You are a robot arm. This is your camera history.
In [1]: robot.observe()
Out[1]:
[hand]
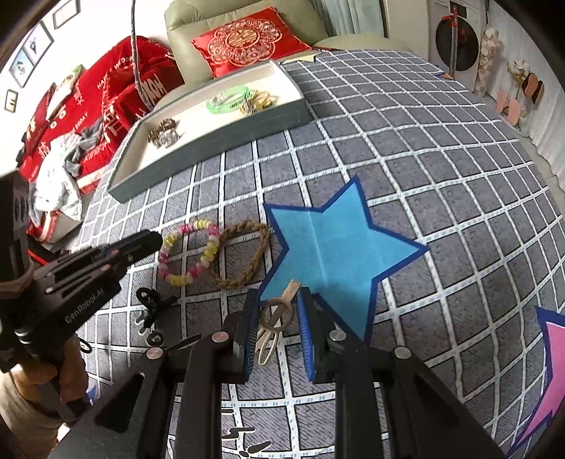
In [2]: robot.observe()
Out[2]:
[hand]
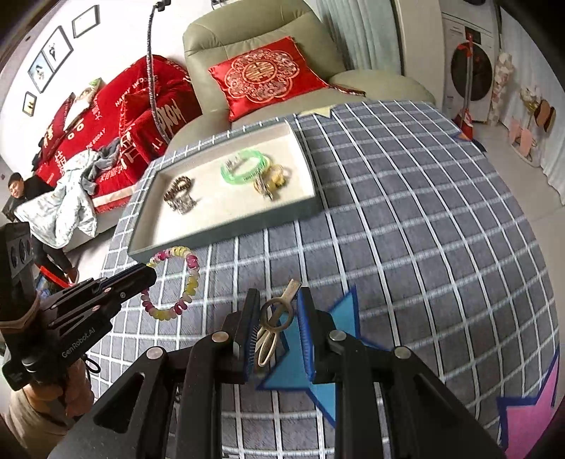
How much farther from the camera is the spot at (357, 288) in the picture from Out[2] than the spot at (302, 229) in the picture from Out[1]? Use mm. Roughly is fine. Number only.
32
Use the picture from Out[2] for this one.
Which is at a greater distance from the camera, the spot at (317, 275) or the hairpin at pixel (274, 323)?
spot at (317, 275)
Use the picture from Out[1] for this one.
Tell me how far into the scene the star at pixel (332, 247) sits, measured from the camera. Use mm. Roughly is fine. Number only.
155
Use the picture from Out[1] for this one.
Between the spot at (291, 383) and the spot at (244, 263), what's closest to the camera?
spot at (291, 383)
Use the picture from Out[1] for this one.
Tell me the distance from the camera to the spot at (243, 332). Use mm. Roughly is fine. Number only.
82
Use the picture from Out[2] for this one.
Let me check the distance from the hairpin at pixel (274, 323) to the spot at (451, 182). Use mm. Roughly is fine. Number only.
298
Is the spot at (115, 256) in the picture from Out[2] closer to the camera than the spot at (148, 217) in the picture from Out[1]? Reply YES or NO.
NO
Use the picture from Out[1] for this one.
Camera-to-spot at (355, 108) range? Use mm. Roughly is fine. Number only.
221
